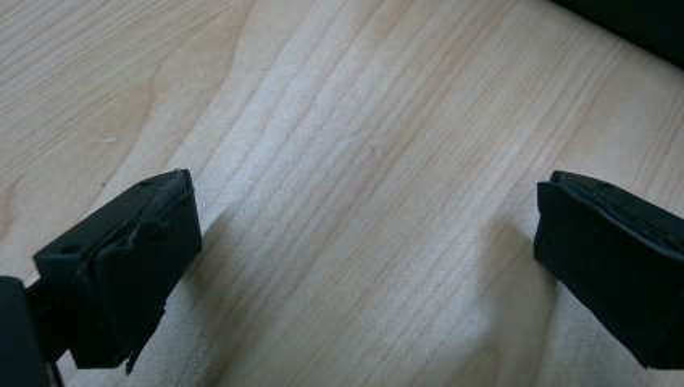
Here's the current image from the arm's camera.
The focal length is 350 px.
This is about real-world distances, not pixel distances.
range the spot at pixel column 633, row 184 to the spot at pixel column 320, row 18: 115 mm
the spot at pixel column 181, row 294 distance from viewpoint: 91 mm
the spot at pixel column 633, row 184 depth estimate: 103 mm
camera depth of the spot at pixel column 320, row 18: 128 mm
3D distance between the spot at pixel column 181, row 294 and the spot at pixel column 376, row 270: 52 mm
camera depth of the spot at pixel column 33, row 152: 107 mm
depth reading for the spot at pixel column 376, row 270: 94 mm
